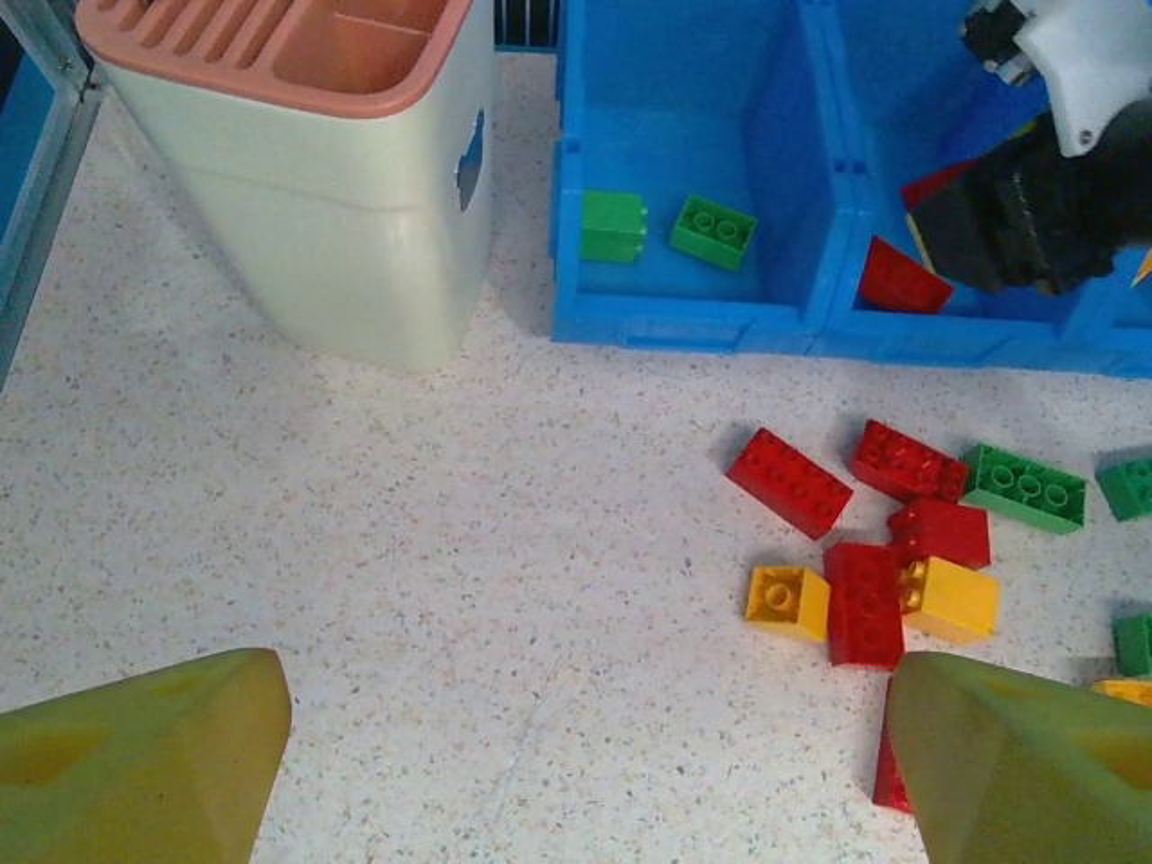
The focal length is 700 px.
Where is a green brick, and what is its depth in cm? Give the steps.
Location: (1125, 485)
Edges: (1123, 465), (1136, 518)
Size in pixels = √((1136 - 1123)² + (518 - 465)²) = 55 px
Real size ≈ 3.1 cm
Depth = focal length · real size / size in pixels = 700 · 3.1 / 55 = 39.5 cm
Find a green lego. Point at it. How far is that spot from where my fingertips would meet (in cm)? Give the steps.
Where the fingertips would meet: pixel (585, 688), depth ≈ 9.3 cm
Green lego: pixel (1026, 490), depth ≈ 40.8 cm
Ahead = object depth - fingertip depth = 40.8 - 9.3 = 31.5 cm
Right of the fingertips ≈ 26.4 cm
Down from the fingertips ≈ 0.1 cm
Total distance = √(ahead² + right² + down²) = √(31.5² + 26.4² + 0.1²) = 41.1 cm
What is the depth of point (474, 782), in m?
0.34
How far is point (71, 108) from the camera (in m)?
0.50
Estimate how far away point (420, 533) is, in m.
0.39
